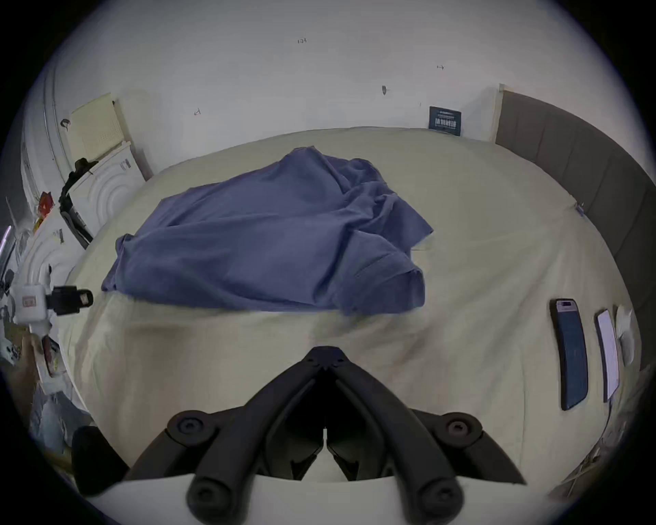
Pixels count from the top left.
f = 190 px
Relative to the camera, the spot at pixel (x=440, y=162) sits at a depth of 39 cm.
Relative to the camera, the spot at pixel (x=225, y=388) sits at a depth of 14 cm.
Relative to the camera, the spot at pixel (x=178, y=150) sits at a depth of 86 cm.
